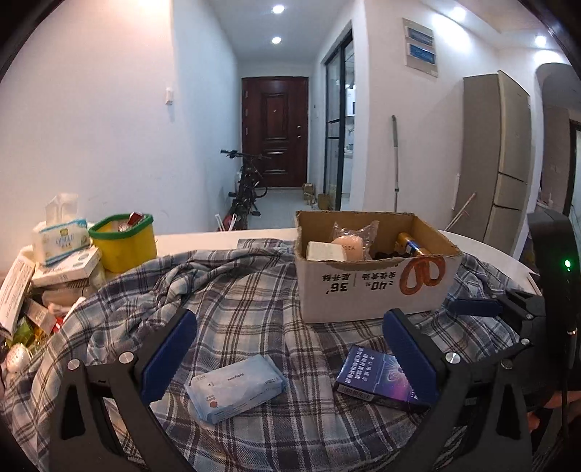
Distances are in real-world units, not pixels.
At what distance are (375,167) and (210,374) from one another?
1.60 m

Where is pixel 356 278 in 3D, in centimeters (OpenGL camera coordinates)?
(7.1, -3.6, -23.1)

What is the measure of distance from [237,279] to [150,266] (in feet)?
0.46

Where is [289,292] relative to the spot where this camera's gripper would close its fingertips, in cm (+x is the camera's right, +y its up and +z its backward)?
(-0.2, -3.3, -18.9)

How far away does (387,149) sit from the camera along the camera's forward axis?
138.9 centimetres

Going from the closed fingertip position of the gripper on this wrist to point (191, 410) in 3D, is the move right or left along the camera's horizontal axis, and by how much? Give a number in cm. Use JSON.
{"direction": "left", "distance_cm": 8.4}

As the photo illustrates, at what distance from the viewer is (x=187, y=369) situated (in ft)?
0.61

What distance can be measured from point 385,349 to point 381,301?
0.06m

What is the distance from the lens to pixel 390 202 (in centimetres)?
156.3

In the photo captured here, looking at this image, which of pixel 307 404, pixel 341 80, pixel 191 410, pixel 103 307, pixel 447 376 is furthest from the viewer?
pixel 341 80

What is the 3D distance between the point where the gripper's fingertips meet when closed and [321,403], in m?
0.11

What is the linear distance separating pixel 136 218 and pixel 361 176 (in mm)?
1542

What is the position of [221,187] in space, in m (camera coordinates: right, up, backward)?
(-0.773, 0.648, -2.356)

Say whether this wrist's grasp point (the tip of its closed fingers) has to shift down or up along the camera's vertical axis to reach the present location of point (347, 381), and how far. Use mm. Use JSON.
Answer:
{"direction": "down", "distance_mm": 86}

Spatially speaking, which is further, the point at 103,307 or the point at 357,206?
the point at 357,206

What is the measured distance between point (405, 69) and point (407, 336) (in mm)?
1860

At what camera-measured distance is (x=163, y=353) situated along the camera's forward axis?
0.07m

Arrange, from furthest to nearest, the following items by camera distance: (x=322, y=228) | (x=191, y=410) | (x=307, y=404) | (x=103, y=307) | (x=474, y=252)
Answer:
(x=474, y=252) > (x=322, y=228) > (x=103, y=307) > (x=307, y=404) > (x=191, y=410)

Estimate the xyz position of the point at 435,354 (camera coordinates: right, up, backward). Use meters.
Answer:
(0.057, -0.042, -0.066)

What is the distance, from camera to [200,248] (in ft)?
1.45

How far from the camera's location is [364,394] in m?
0.16

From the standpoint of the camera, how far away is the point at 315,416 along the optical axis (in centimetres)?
14.7

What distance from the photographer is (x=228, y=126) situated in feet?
8.47

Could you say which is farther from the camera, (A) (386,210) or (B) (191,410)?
(A) (386,210)

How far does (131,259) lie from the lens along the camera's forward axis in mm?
324

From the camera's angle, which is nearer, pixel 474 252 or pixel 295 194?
pixel 474 252

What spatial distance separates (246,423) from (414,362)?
0.514ft
